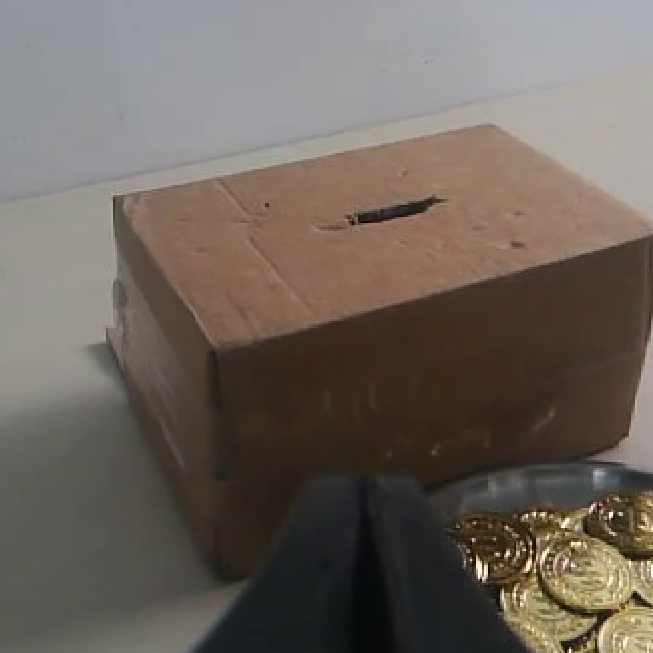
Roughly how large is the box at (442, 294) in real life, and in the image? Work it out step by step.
Physical span ≈ 23.1 cm
Endpoints: (131, 403), (649, 222)
Span in the image = √((649 − 131)² + (403 − 222)²) = 549 px
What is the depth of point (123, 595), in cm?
36.6
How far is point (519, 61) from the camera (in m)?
0.799
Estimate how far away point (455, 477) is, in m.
0.399
